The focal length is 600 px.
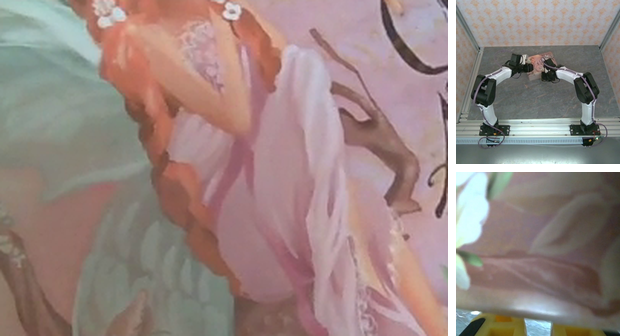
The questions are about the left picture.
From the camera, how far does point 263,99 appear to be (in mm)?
120

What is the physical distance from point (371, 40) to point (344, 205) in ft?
0.135

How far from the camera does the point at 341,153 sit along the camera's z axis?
0.125 meters

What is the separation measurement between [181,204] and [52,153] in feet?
0.075

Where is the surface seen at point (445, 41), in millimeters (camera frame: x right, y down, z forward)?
(55, -31, 148)

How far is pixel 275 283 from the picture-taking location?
110mm

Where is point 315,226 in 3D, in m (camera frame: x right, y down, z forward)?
(0.018, 0.012, 0.116)

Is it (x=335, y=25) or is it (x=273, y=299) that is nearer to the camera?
(x=273, y=299)

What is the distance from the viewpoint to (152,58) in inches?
4.42

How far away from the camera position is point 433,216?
13.2 cm

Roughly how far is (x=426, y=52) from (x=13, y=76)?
0.094 meters

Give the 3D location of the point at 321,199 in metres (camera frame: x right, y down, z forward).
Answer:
(0.020, 0.006, 0.119)

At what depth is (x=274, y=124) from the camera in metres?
0.119

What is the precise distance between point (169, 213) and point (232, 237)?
13mm

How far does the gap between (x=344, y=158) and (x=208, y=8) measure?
40mm

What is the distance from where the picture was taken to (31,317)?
9.3cm

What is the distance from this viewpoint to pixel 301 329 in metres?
0.109

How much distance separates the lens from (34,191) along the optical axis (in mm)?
98

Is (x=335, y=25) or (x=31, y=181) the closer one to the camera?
(x=31, y=181)
